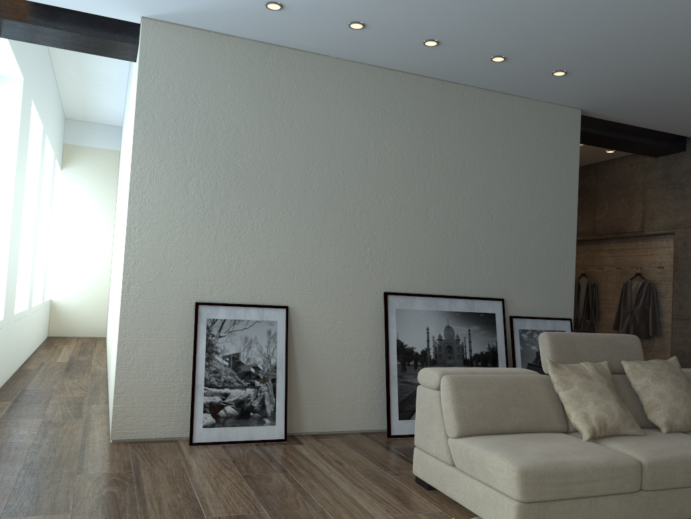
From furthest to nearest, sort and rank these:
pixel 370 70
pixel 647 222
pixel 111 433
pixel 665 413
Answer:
pixel 647 222, pixel 370 70, pixel 111 433, pixel 665 413

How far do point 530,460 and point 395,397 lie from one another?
6.55 feet

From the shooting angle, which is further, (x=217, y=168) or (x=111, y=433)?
(x=217, y=168)

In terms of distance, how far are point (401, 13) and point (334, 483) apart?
3.03m

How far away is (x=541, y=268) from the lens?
554cm

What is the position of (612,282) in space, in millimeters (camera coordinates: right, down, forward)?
(3416, 298, 7659)

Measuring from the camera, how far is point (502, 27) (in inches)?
162

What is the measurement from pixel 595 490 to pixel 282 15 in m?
3.47

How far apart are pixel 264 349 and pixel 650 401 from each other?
2608mm

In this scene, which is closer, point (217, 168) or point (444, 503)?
point (444, 503)

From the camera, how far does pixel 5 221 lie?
18.8 ft

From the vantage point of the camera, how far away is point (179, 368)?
169 inches

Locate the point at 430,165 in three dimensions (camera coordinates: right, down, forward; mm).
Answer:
(725, -800, 5121)

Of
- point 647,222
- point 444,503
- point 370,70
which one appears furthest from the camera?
point 647,222

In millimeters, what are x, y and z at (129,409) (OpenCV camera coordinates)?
(-1503, 1046, 4171)

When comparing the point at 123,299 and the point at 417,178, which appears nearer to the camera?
the point at 123,299

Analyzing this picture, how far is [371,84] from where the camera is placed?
4.93m

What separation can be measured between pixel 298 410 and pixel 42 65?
5381 mm

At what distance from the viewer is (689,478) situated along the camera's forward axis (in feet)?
10.2

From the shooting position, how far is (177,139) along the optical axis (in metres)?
4.34

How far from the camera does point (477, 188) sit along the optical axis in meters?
5.30

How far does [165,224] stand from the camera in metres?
4.30

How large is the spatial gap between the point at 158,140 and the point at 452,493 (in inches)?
120
